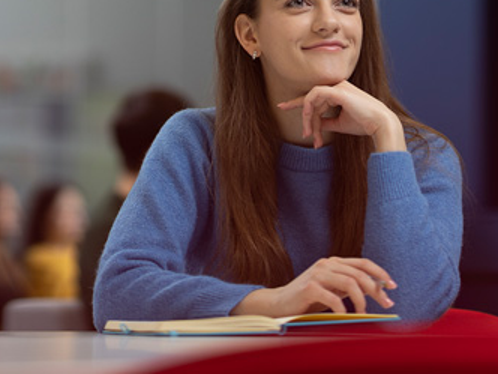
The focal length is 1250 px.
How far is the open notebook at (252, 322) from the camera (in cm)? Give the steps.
Opposite edges: (103, 331), (400, 320)
Physical span ≈ 33.7 cm
Span in pixels = √((400 - 103)² + (331 - 320)²) = 297 px
Depth = focal length · physical span / span in pixels = 1250 · 33.7 / 297 = 141.8 cm
